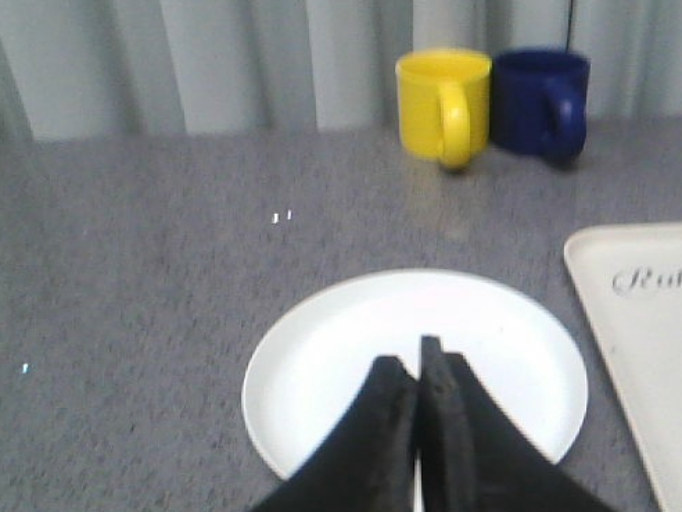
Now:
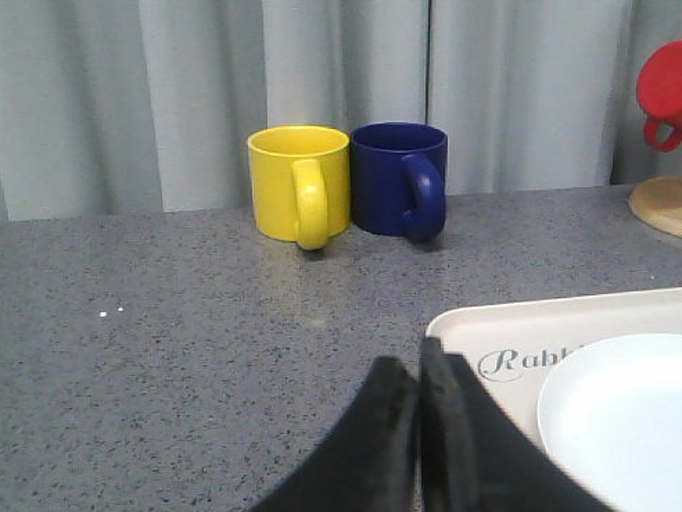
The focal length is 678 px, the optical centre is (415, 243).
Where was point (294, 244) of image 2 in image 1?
[438, 162]
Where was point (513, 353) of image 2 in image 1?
[648, 272]
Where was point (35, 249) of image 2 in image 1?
[213, 160]
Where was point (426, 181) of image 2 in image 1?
[567, 106]
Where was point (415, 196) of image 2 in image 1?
[555, 120]
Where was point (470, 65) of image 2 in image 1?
out of view
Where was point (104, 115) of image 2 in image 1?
[267, 38]
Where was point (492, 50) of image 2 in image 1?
out of view
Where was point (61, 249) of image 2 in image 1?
[234, 160]
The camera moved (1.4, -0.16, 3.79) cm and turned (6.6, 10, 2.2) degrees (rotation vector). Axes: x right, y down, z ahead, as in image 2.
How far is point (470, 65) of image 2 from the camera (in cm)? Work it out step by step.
In image 1: out of view, so can't triangulate
Depth: about 65.1 cm
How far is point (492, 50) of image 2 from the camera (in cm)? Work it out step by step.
In image 1: out of view, so can't triangulate
Depth: about 65.5 cm
